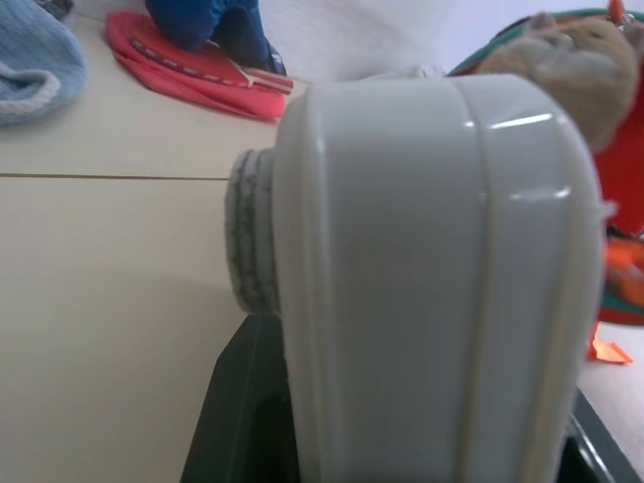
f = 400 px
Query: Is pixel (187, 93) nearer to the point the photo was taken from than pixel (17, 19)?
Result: no
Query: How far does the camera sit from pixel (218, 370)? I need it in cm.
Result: about 6.4 cm
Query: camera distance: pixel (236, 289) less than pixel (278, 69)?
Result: yes
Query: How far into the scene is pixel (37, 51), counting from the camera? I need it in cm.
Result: about 31.6 cm
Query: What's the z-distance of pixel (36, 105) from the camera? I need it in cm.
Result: about 26.6 cm
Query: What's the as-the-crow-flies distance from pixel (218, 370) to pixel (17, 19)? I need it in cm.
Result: about 38.7 cm
